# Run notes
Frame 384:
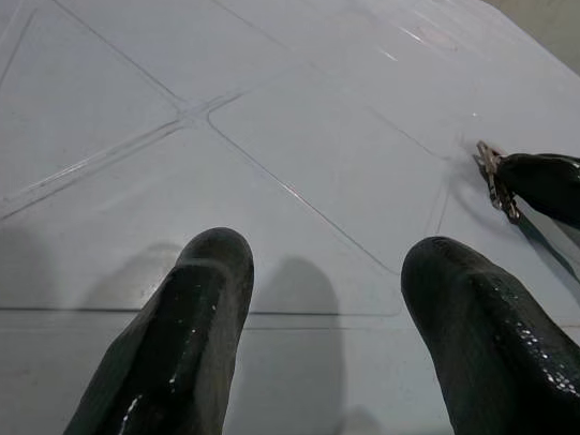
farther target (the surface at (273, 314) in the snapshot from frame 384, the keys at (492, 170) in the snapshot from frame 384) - the keys at (492, 170) in the snapshot from frame 384
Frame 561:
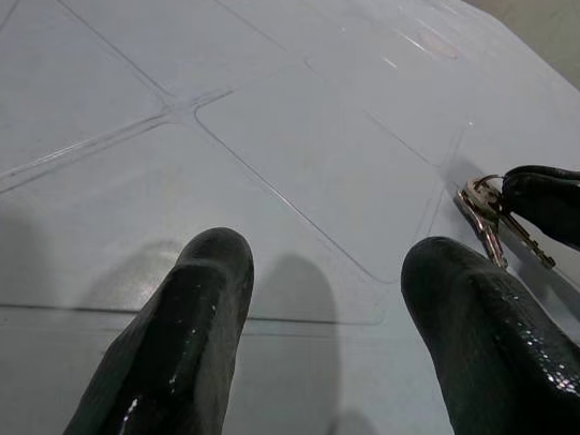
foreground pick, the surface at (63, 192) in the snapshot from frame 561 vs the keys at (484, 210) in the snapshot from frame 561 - the surface at (63, 192) in the snapshot from frame 561
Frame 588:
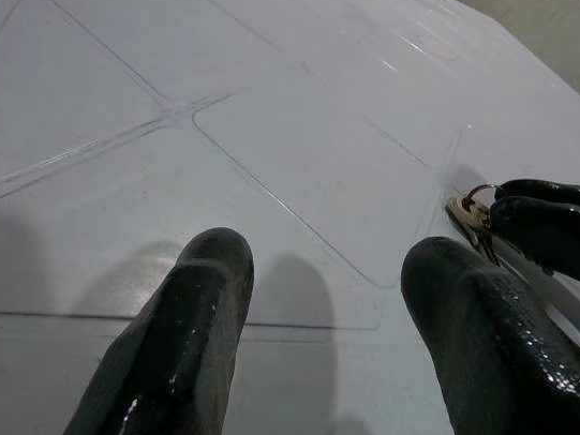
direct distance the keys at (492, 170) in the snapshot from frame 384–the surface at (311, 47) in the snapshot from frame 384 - 13.8cm
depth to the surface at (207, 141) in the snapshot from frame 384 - 16.6cm
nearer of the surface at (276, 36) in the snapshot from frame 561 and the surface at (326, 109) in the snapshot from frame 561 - the surface at (326, 109) in the snapshot from frame 561
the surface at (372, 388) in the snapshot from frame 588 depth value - 12.1cm
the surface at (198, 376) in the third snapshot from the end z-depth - 6.0cm
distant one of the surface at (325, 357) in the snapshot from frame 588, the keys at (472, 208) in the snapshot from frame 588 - the keys at (472, 208) in the snapshot from frame 588
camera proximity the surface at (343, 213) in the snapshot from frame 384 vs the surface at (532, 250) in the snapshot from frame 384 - the surface at (343, 213) in the snapshot from frame 384
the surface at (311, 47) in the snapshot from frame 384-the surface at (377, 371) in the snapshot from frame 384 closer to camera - the surface at (377, 371) in the snapshot from frame 384
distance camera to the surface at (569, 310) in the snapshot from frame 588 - 20.1cm
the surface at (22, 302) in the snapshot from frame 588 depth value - 9.7cm
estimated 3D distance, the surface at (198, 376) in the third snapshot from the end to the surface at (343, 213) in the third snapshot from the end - 11.6cm
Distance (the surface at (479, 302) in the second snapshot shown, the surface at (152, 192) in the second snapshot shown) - 10.1cm
